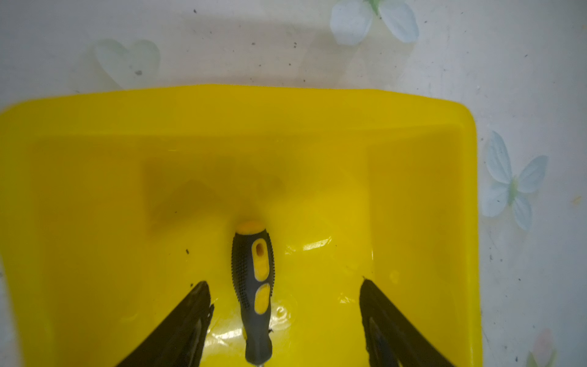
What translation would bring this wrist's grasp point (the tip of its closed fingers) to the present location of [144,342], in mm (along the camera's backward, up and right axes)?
(32, 4, -42)

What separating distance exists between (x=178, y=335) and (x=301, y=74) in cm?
15.8

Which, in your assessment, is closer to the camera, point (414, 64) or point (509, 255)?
point (414, 64)

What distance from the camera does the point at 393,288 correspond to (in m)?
0.166

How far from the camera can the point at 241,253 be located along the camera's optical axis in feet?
0.411

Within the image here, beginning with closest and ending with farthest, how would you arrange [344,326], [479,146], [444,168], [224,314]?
1. [444,168]
2. [224,314]
3. [344,326]
4. [479,146]

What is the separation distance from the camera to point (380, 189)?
6.41 inches

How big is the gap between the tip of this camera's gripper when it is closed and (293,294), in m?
0.071

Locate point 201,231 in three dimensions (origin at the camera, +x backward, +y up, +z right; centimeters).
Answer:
(-13.8, -3.4, -5.8)

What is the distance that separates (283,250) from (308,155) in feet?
0.228

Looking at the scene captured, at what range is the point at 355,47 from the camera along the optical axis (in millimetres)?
171

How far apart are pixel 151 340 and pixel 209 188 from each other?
0.283 ft

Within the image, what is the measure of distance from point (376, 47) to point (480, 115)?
13.7 centimetres

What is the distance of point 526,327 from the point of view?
23.9 cm

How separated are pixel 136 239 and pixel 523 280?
38.6cm

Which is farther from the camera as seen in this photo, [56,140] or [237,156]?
[237,156]

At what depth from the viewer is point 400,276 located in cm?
15.8

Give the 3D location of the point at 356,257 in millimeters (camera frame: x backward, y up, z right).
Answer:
(-171, -62, 57)

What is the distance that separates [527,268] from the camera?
23.8cm

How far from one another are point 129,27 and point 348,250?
20.8cm

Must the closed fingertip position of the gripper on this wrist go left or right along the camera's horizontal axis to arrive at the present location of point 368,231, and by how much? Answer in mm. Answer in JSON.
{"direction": "right", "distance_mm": 68}

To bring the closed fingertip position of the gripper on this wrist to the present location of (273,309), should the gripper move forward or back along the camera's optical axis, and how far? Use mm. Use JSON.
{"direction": "forward", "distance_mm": 59}

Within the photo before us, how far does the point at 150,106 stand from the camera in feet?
0.239

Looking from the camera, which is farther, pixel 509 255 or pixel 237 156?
pixel 509 255

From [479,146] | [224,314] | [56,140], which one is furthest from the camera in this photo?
[479,146]

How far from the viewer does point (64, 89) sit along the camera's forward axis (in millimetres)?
117

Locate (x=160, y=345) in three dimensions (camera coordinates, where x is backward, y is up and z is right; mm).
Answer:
(-61, -47, -38)
